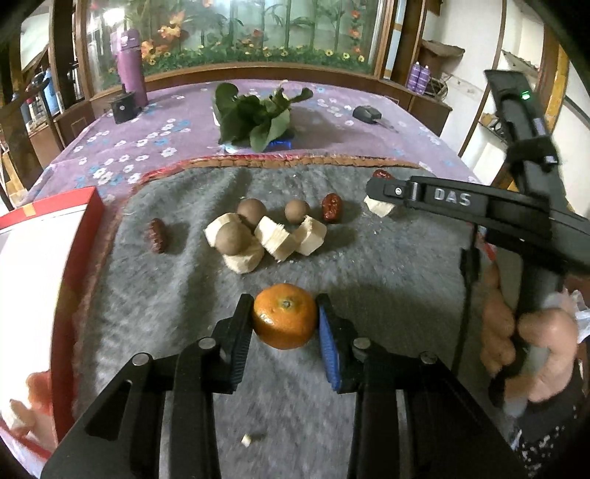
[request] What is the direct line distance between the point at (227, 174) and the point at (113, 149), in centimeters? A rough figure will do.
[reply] 26 centimeters or so.
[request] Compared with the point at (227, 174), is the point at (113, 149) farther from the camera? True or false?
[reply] true
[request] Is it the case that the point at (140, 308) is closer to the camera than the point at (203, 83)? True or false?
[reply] true
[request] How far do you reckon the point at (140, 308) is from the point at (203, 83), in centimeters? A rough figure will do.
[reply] Around 67 centimeters.
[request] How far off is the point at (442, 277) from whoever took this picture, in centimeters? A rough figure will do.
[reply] It's about 17 centimeters away.
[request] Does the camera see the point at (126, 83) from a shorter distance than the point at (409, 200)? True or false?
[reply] false
